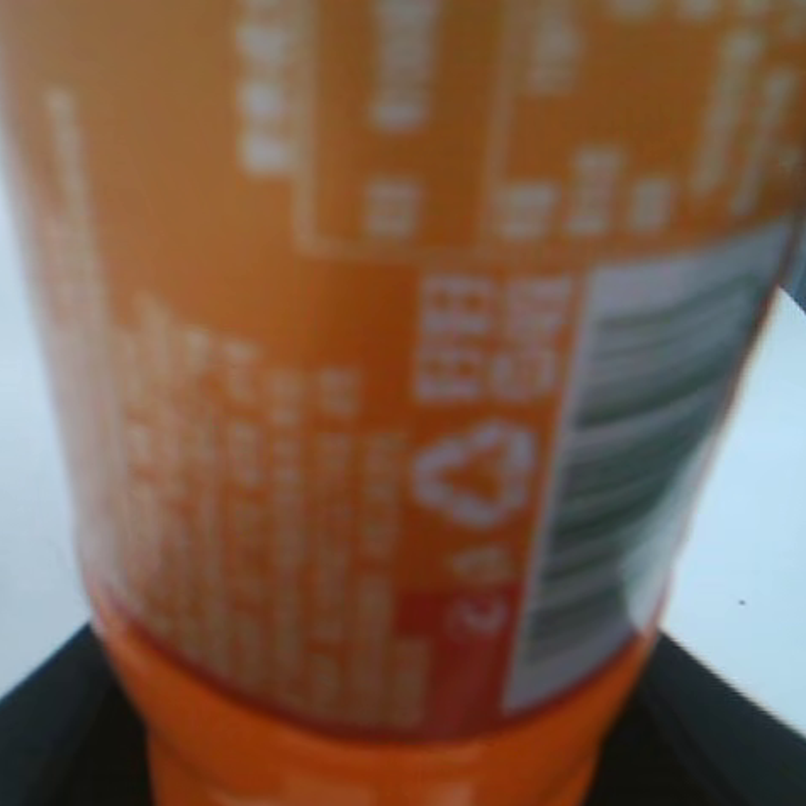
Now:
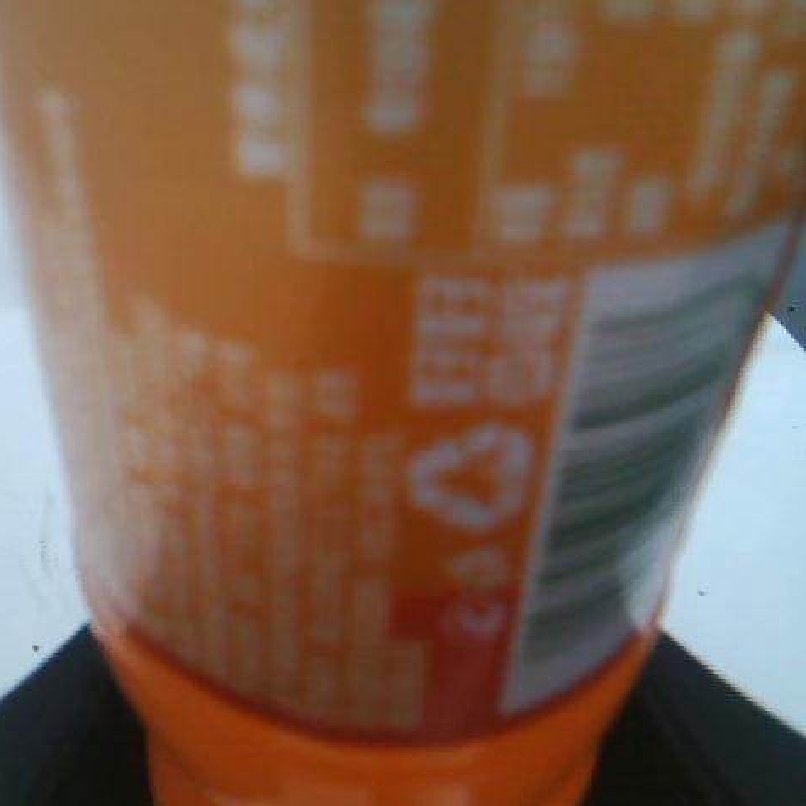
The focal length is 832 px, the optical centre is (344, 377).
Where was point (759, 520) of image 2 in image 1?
[800, 530]
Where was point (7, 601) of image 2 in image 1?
[47, 593]
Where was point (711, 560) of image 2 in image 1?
[752, 570]
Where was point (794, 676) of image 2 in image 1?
out of view
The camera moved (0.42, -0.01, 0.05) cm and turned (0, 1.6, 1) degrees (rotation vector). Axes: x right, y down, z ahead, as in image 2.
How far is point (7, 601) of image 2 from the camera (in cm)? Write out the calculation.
In image 1: (47, 593)
Lens distortion: small
Without the rotation = (47, 593) rotated by (0, -1.6, -1) degrees = (24, 601)
Shift in x = 24 - 7 = 17 px
Pixels from centre = 24 - 344 = -320 px
Depth = (focal length * move right - pixels from centre * move ahead) / shift = (832 * 0.42 - (-320) * 0.05) / 17 = (349.44 - (-16)) / 17 = 365.44 / 17 = 21.5 cm
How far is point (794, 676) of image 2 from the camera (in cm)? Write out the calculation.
In image 1: out of view, so can't triangulate
Depth by eye: about 20.2 cm
